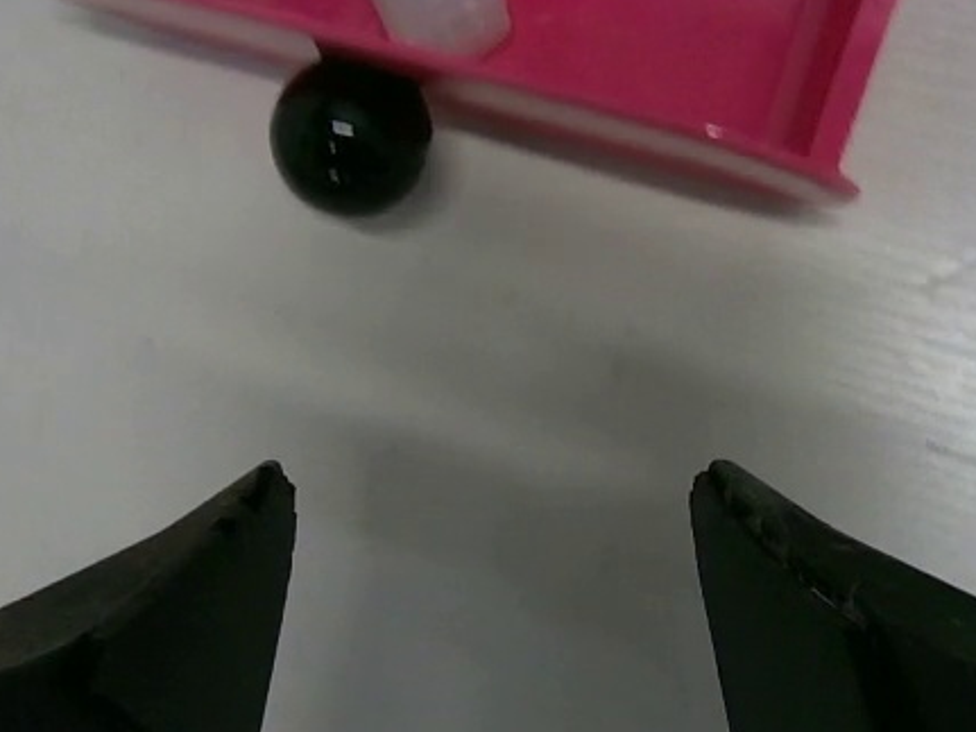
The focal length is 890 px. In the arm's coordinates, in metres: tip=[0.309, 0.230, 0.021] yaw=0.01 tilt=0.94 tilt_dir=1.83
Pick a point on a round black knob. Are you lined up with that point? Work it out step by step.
Round black knob: pixel (352, 123)
Where the gripper would land if lowered vertically: (543, 468)
Offset right in the image ≈ -0.024 m
Offset up in the image ≈ 0.063 m
Image right, in the arm's axes = (cos(yaw), sin(yaw)) = (cos(0.01), sin(0.01)) = (1.000, 0.010)
Image up, in the arm's axes = (-sin(yaw), cos(yaw)) = (-0.010, 1.000)
Move = offset right × image right + offset up × image up = -0.024 × (1.000, 0.010) + 0.063 × (-0.010, 1.000) = (-0.025, 0.063) m
Target = tip + move = (0.309, 0.230) + (-0.025, 0.063) = (0.284, 0.293) m
Length of the move = √((-0.025)² + 0.063²) = 0.068 m
Lined up (within 0.02 m)? 0.068 ≥ 0.02, so no
